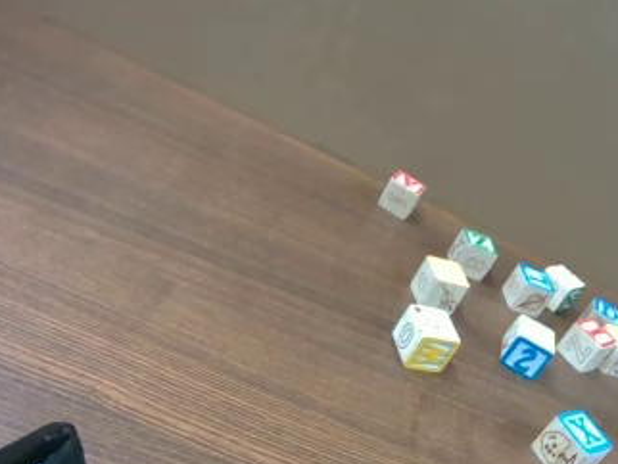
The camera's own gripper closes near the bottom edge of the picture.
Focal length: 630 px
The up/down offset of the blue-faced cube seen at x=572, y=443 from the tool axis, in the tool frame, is 0.204 meters down.
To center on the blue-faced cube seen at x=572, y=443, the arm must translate right.
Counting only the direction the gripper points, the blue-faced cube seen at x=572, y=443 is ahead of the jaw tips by 0.209 meters.
